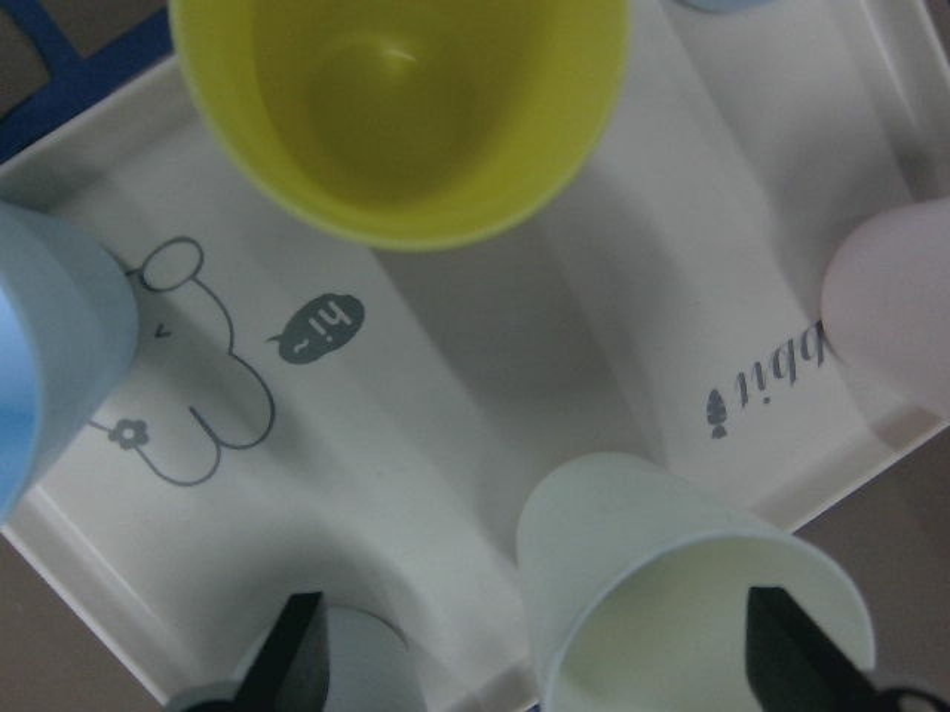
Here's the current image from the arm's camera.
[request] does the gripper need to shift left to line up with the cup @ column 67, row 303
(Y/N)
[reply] Y
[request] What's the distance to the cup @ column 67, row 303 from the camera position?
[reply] about 13.3 centimeters
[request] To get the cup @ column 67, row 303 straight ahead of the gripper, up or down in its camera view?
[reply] up
